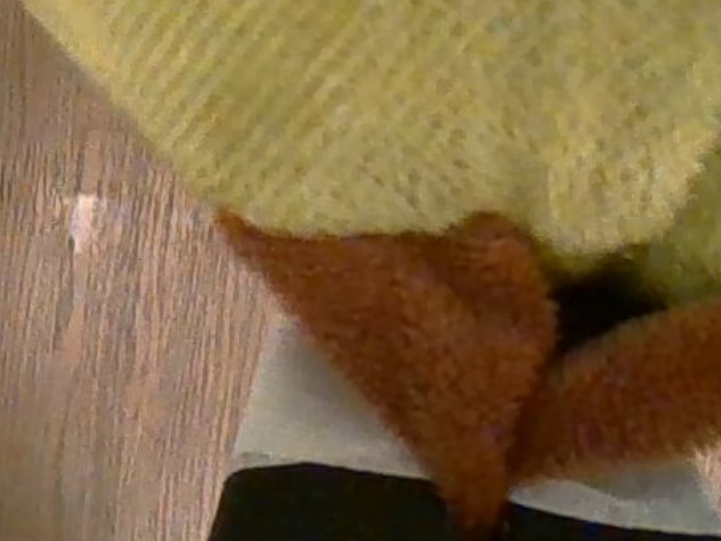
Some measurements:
estimated 3D distance, point (212, 326) to point (104, 474) ... 0.104 m
estimated 3D distance, point (136, 187) to point (176, 358) ... 0.099 m
point (136, 187) camera depth ... 0.575 m
lens-to-point (104, 474) distance ... 0.589 m
point (176, 358) observed depth ... 0.586 m
depth at point (104, 399) ... 0.585 m
